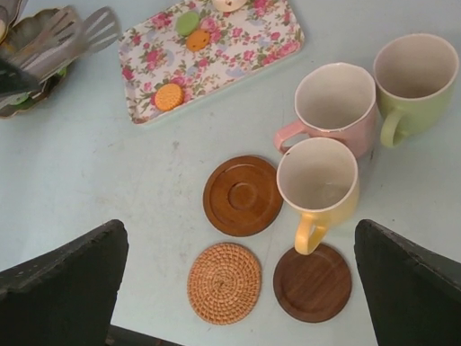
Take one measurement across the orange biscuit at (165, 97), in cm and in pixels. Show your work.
True span: about 5.1 cm
Edges: (155, 103), (183, 89)
Apparent span = sqrt((183 - 155)^2 + (103 - 89)^2) = 31 px
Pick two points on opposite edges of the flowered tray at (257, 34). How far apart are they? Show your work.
True span: about 29.9 cm
Edges: (125, 82), (286, 1)
Apparent span = sqrt((286 - 125)^2 + (82 - 1)^2) = 180 px
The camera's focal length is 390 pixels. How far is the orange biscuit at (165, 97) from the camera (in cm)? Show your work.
Distance = focal length * true span / apparent span = 390 * 5.1 / 31 = 64.2 cm
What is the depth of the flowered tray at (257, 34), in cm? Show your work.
Distance = focal length * true span / apparent span = 390 * 29.9 / 180 = 64.8 cm
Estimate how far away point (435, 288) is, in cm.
8.6
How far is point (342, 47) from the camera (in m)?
0.548
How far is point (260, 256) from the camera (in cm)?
48.1
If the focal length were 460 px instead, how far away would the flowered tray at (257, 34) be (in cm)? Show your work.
Distance = focal length * true span / apparent span = 460 * 29.9 / 180 = 76.4 cm
